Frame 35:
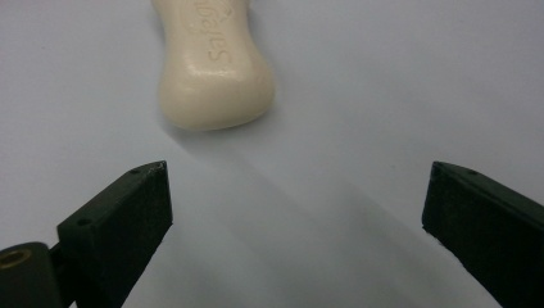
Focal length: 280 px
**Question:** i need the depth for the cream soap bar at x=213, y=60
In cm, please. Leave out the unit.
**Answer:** 11.2

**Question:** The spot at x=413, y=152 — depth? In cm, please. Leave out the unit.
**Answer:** 13.8

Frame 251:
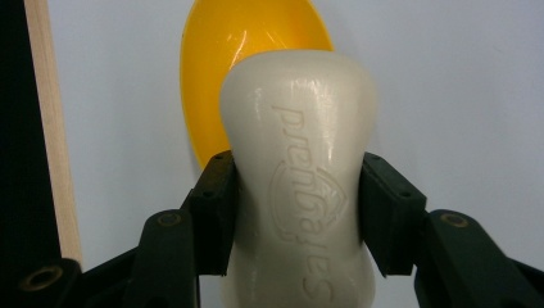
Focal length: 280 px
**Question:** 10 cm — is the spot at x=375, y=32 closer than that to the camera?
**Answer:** no

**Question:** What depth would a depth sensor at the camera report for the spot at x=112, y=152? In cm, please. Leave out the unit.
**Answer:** 17.8

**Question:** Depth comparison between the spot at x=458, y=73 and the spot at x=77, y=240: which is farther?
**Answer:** spot at x=458, y=73

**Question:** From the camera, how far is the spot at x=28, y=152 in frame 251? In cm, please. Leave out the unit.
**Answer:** 17.7

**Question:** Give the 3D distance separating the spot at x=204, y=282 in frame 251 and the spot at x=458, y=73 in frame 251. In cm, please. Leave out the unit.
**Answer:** 22.6

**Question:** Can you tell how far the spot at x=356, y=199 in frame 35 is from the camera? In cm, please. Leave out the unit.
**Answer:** 12.8

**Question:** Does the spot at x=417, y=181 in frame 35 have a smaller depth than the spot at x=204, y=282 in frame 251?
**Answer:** yes

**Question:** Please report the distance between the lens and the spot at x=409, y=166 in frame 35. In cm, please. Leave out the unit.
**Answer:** 13.5

